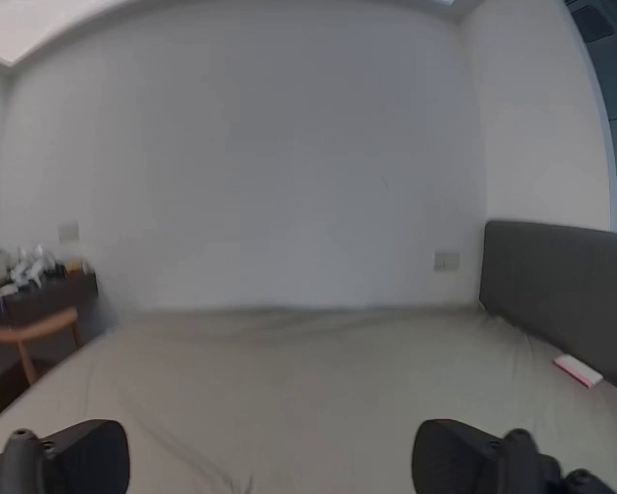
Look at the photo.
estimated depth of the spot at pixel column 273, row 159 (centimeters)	132.7
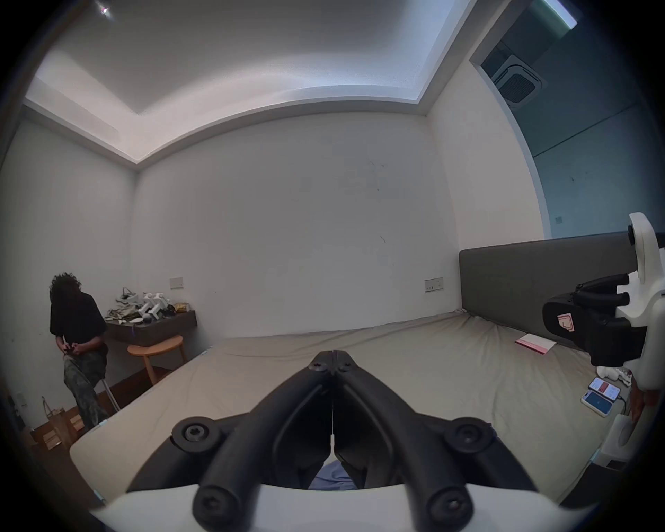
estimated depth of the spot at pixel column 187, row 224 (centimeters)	140.8
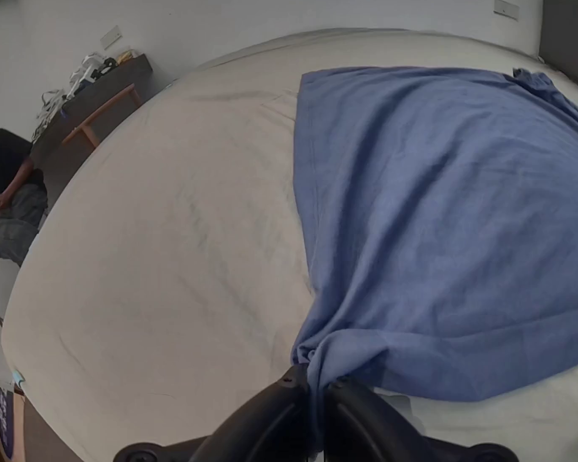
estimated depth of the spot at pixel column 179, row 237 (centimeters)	20.3
